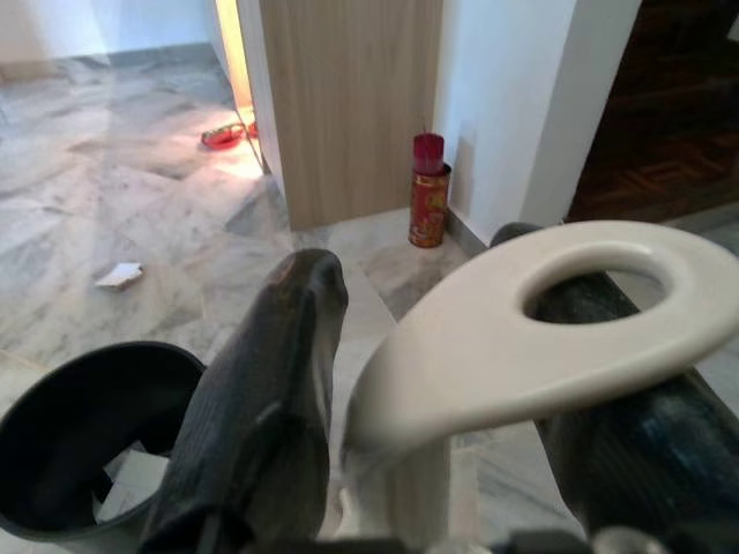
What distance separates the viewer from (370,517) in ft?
0.267

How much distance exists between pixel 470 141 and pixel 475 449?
0.728 m

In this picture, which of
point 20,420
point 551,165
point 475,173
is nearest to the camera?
point 20,420

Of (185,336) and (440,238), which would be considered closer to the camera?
(185,336)

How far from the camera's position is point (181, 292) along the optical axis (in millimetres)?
1184

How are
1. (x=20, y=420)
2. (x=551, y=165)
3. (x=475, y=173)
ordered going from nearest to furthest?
1. (x=20, y=420)
2. (x=551, y=165)
3. (x=475, y=173)

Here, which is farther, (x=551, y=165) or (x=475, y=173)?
(x=475, y=173)

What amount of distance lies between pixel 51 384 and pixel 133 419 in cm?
15.3

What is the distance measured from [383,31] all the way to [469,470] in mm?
997

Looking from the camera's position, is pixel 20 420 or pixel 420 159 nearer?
pixel 20 420

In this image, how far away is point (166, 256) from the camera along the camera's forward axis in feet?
4.245

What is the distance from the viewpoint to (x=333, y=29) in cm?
108.5

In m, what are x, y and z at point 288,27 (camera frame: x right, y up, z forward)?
(-0.183, 0.554, 1.049)

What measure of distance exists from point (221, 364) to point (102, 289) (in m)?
1.312

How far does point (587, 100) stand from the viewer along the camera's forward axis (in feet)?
3.039

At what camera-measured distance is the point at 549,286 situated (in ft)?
0.210

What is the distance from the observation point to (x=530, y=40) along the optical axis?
914 millimetres

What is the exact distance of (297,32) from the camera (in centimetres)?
106.2

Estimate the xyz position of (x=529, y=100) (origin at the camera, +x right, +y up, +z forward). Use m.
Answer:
(0.327, 0.350, 0.949)

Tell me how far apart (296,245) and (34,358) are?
66.8 cm

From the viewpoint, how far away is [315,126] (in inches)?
47.60

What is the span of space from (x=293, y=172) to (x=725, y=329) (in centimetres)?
125.4

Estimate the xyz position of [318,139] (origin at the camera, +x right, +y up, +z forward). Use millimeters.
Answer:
(-135, 352, 1230)
